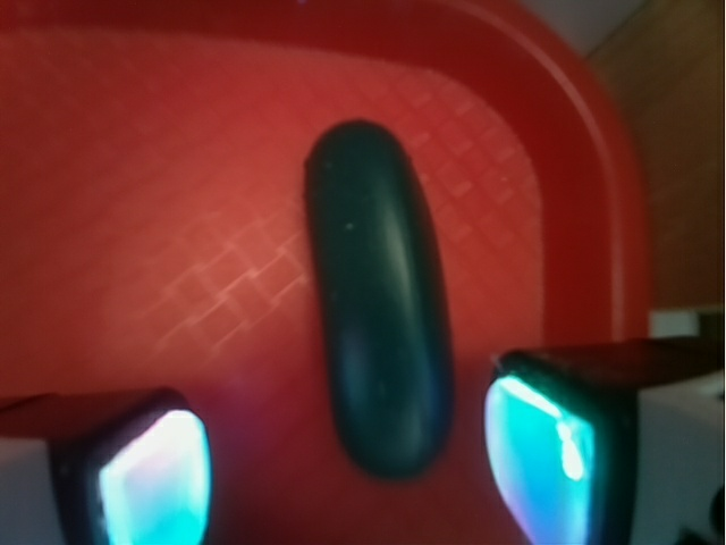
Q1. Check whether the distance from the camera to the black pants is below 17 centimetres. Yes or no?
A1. no black pants in view

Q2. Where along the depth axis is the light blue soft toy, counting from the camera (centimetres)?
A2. light blue soft toy not found

Q3. Locate the plastic pickle with one point.
A3. (374, 308)

